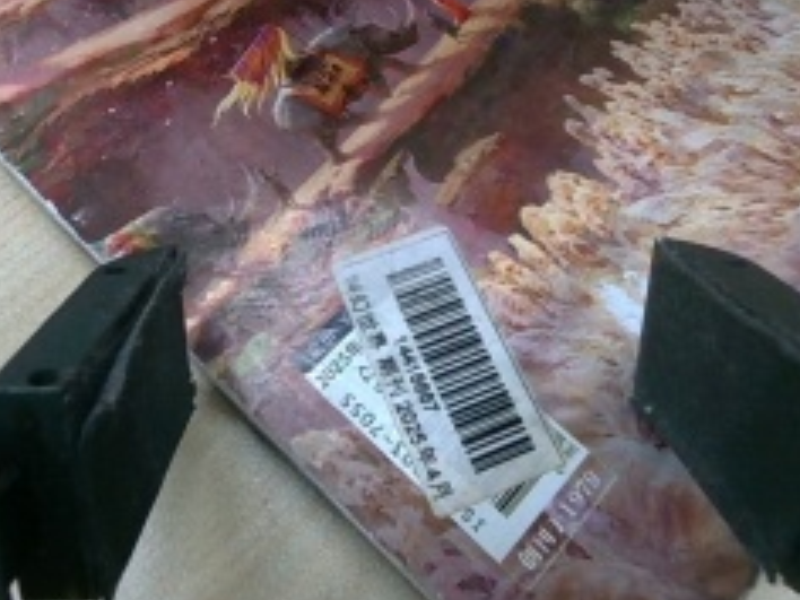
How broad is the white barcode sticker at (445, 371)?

Roughly 1.9 centimeters

